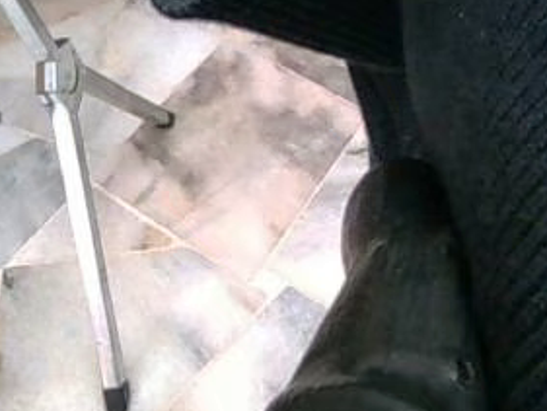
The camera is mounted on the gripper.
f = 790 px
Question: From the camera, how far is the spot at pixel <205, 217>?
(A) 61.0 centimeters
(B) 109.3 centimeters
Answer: (B) 109.3 centimeters

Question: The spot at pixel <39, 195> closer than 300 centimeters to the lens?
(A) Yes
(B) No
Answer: (A) Yes

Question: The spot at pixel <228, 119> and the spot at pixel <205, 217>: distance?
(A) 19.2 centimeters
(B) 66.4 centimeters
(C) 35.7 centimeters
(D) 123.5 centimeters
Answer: (A) 19.2 centimeters

